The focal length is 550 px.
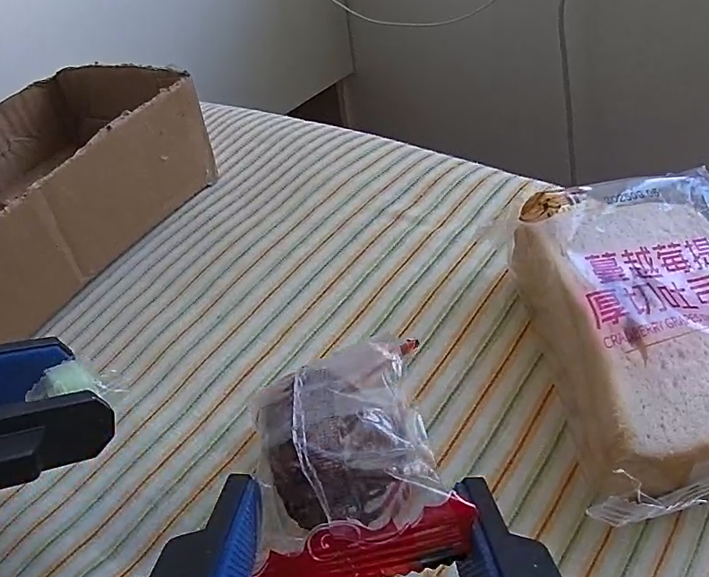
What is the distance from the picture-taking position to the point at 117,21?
0.425 meters

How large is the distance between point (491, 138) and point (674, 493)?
58.0 centimetres

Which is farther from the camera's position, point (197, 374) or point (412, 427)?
point (197, 374)

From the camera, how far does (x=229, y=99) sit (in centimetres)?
57.8

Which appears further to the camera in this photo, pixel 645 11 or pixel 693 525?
pixel 645 11

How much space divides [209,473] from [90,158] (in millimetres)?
146

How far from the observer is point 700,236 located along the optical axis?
0.164 metres

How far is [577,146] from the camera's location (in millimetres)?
577

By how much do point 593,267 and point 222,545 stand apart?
5.28 inches

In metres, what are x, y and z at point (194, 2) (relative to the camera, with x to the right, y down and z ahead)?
(-0.156, -0.290, 0.484)

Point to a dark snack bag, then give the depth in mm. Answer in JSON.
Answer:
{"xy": [346, 476], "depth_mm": 110}

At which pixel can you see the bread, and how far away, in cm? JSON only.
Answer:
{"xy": [669, 359], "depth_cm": 13.8}

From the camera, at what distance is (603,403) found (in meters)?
0.138

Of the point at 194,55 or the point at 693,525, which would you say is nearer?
the point at 693,525

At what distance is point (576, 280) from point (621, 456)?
0.057 m

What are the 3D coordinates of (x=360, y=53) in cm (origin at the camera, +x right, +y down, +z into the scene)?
(0.8, -31.6, 69.4)

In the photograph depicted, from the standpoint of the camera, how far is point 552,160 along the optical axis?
0.608m

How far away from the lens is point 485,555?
3.36 inches

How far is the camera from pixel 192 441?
0.178m
